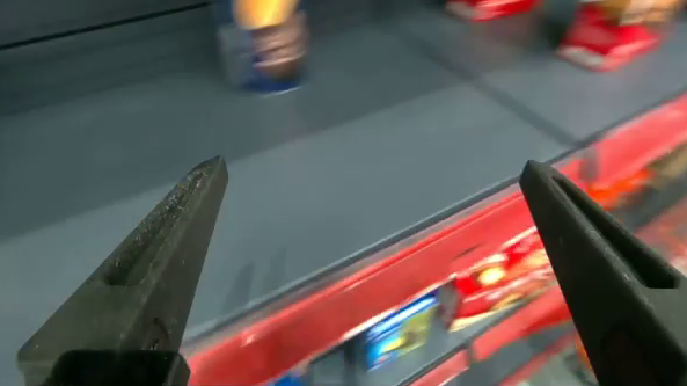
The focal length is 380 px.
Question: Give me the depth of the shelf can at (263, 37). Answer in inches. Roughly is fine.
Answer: 12 in

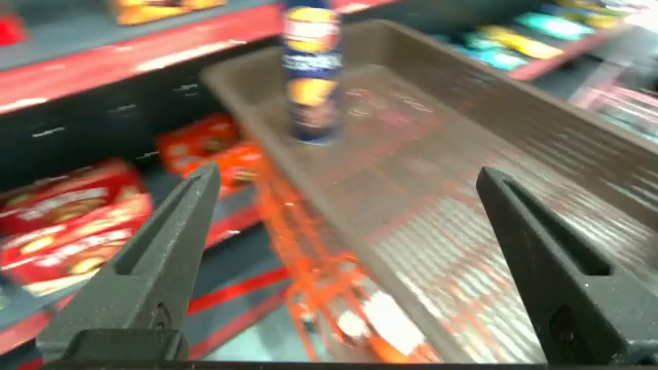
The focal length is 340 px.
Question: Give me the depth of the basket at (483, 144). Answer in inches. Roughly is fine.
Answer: 19 in

